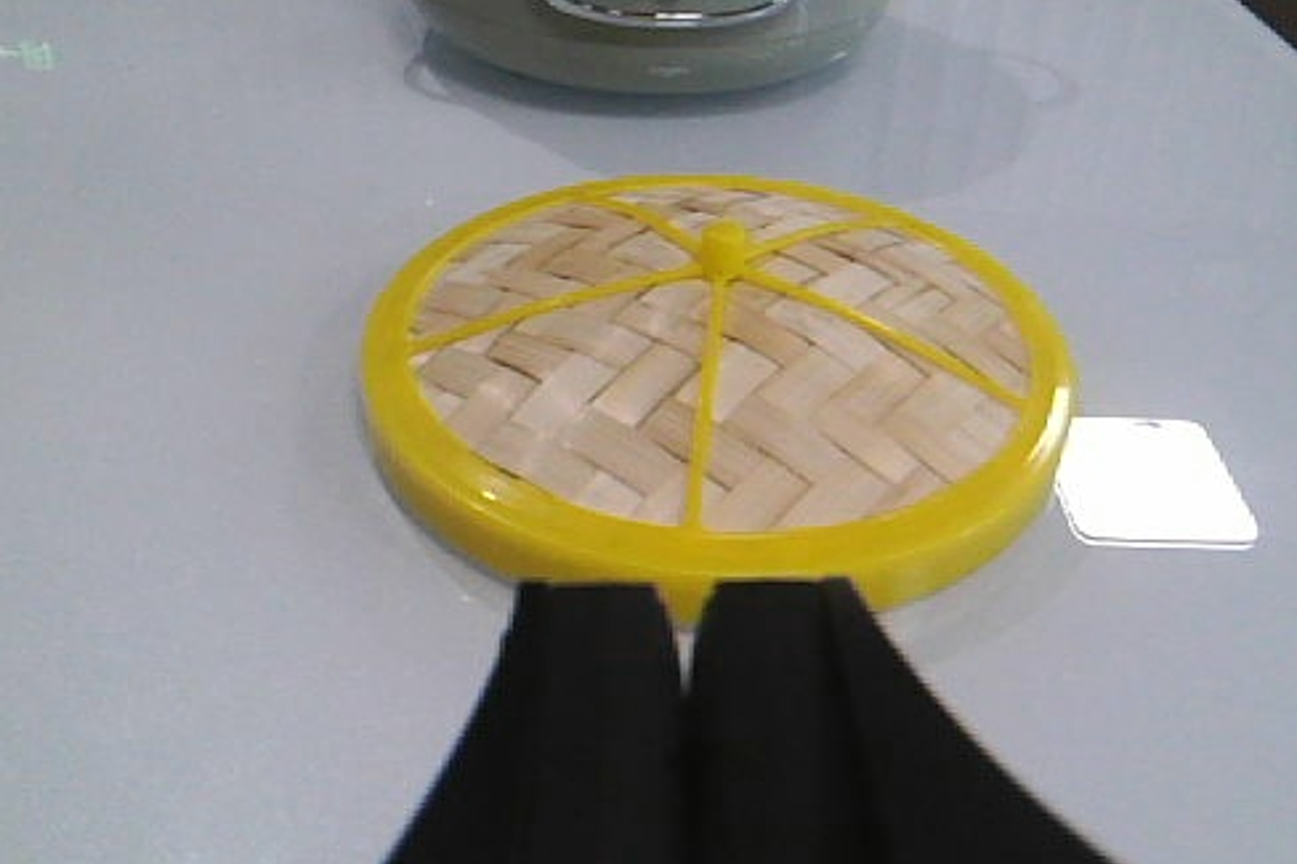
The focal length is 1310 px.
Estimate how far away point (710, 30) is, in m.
0.557
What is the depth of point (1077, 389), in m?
0.427
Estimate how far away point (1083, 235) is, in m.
0.519
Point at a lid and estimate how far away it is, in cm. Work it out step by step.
Position in the image: (684, 384)
Opposite edges: (370, 416), (1068, 373)
Apparent span = √((1068 − 370)² + (416 − 373)²) = 699 px
Real span ≈ 20.7 cm
Depth = focal length × real span ÷ apparent span = 1310 × 20.7 ÷ 699 = 38.8 cm
